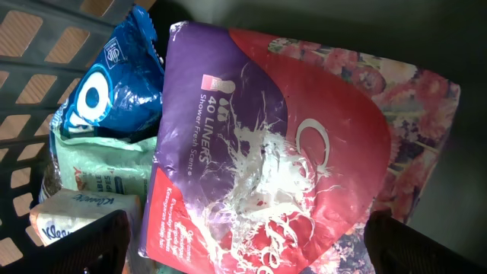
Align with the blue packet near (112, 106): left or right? left
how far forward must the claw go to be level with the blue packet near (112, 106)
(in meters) 0.062 m
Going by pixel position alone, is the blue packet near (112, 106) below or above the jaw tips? above
